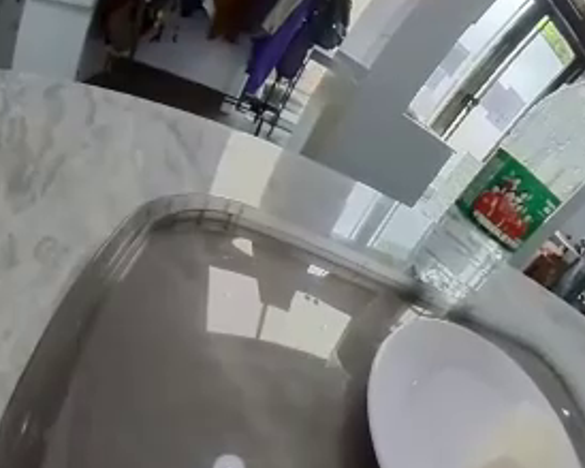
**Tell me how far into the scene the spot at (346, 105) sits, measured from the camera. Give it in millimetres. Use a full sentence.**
From the viewpoint of this photo, the spot at (346, 105) is 1478 mm away.

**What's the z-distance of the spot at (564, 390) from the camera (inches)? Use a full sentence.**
In this image, the depth of the spot at (564, 390) is roughly 7.9 in.

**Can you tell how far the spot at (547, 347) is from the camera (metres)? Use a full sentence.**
Relative to the camera, the spot at (547, 347) sits at a depth of 0.251 m.

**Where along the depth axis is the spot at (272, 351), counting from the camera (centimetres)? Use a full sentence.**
The spot at (272, 351) lies at roughly 13.4 cm from the camera.

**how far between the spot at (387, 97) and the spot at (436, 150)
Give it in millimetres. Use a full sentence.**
The spot at (436, 150) lies at a distance from the spot at (387, 97) of about 376 mm.

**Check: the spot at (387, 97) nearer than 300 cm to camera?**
yes

